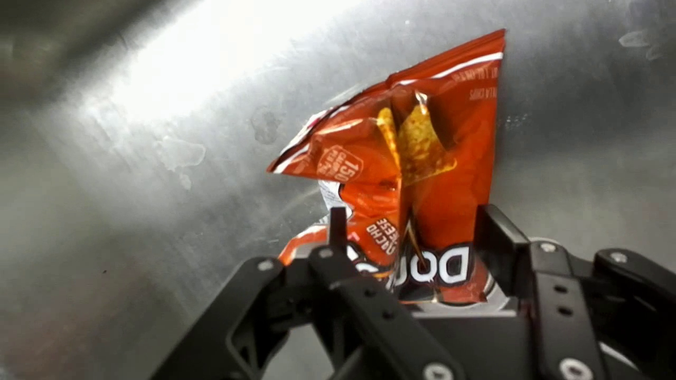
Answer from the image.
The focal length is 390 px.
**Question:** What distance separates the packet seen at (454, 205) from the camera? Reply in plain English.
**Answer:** The image puts the packet seen at (454, 205) at a depth of 19.3cm.

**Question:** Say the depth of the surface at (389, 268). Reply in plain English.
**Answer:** The distance between the lens and the surface at (389, 268) is 18.2cm.

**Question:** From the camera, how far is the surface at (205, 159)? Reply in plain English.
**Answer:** Seen from the camera, the surface at (205, 159) lies at a depth of 25.6cm.

